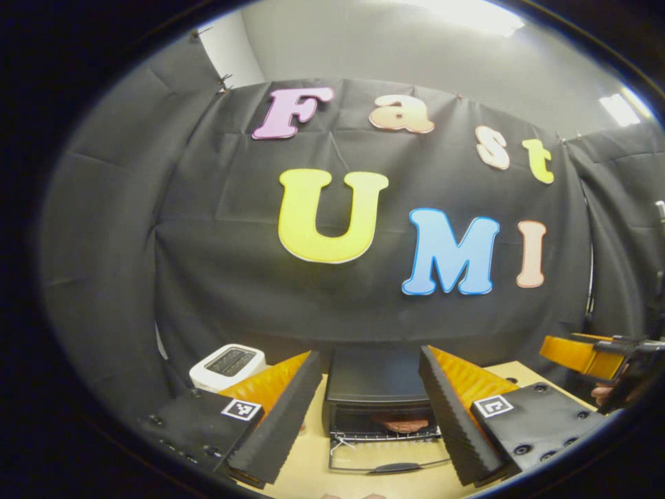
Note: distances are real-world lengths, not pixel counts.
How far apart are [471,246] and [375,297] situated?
39.5 cm

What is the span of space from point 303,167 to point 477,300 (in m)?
0.826

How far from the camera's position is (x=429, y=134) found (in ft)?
2.267

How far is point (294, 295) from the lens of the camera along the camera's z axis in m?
0.703

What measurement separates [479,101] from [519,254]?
884mm

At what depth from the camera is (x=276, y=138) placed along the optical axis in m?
0.743

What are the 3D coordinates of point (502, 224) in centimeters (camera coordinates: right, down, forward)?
(64.7, -11.7, 66.4)

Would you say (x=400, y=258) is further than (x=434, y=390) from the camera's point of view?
Yes

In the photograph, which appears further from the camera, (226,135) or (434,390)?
(226,135)

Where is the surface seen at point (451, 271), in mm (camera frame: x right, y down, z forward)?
(401, 84, 667)

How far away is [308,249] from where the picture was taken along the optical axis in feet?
2.281

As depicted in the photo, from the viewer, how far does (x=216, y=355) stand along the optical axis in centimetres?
47.7

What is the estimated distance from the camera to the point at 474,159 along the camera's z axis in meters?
0.676

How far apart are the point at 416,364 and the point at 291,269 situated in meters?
0.489

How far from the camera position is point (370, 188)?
692 mm

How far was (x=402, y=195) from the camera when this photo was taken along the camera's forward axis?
2.300 feet

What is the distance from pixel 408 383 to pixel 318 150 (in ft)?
2.766

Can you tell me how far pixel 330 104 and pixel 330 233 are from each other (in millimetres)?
615

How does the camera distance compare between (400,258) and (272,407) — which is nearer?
(272,407)

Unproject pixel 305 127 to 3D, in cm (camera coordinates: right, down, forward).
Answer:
(-12.4, -53.2, 73.8)

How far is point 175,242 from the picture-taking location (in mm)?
734
